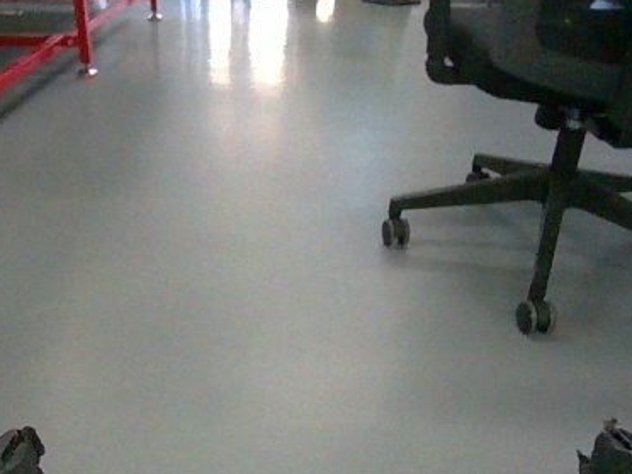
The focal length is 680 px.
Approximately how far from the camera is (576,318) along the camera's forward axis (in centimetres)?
124.0

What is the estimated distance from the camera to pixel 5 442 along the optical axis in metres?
0.09

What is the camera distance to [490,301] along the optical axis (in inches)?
50.28

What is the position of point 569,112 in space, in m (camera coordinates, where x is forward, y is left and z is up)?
(1.331, -0.465, 0.226)

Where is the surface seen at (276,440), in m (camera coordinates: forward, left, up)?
(0.909, 0.054, -0.278)

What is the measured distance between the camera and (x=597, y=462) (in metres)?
0.10

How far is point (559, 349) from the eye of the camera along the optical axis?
3.780 feet

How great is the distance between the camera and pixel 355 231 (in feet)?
4.96

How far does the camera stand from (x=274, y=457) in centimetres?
87.9

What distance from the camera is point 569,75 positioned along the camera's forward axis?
1098 mm

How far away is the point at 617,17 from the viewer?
3.607 feet
